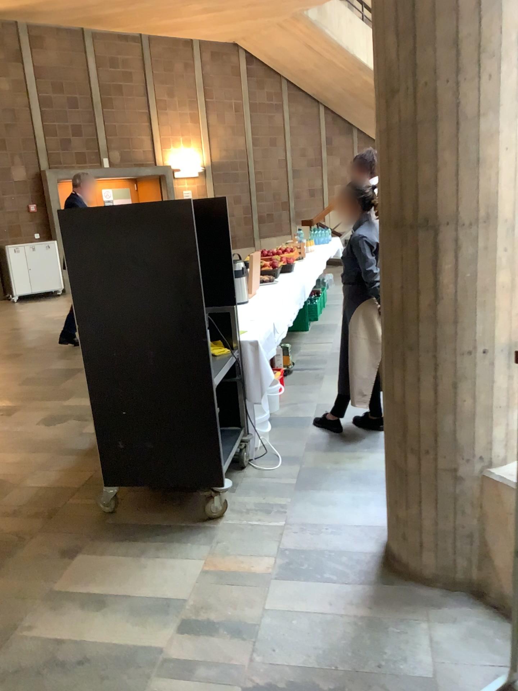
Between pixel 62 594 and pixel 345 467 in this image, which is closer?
pixel 62 594

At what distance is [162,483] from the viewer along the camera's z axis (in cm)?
285

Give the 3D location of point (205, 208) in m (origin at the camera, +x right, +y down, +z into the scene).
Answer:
(-0.25, -0.60, 2.57)

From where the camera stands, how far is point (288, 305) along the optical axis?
168 inches

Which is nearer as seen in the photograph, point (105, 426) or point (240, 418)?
point (105, 426)

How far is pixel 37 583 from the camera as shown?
2.44 m

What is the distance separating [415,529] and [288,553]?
585mm

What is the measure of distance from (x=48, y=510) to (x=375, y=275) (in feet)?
7.18

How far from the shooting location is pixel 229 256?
3.04 m

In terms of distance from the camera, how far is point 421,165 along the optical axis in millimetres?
1850

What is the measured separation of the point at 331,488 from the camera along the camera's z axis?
3.02 metres

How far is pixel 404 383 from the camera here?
2.10 m

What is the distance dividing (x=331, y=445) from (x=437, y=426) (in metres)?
1.53

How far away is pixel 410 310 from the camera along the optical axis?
2014 millimetres

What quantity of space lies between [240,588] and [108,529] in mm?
840

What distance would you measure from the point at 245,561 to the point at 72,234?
1617 mm

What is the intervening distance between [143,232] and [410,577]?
1807mm

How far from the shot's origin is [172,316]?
8.51ft

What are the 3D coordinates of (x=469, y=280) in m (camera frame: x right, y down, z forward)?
(0.68, -0.20, 1.88)

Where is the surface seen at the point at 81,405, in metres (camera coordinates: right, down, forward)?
(-1.43, 0.49, 4.61)

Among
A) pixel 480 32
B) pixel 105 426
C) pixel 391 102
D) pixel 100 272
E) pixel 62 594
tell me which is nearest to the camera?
pixel 480 32

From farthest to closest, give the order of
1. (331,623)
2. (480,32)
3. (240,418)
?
(240,418)
(331,623)
(480,32)

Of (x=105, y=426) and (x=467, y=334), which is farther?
(x=105, y=426)
